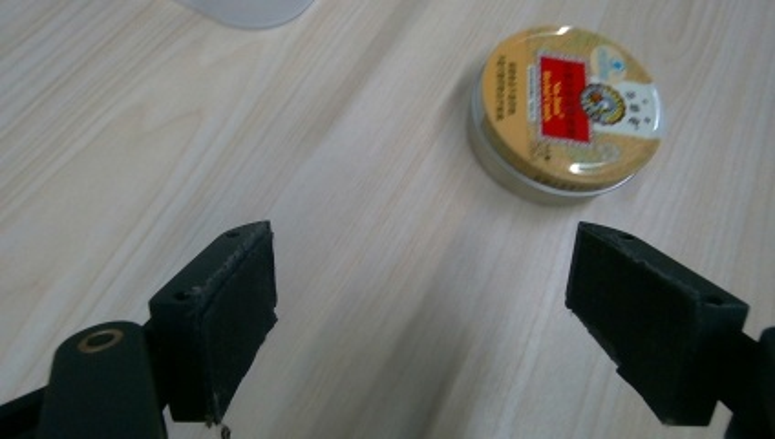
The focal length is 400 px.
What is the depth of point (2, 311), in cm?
13.0
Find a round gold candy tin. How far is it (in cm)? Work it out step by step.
Location: (565, 110)
Edges: (472, 111), (660, 111)
Apparent size = 660 - 472 = 188 px
Actual size: about 7.1 cm
Distance = focal length * actual size / apparent size = 400 * 7.1 / 188 = 15.1 cm
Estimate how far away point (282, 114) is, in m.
0.16
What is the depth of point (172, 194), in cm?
14.8
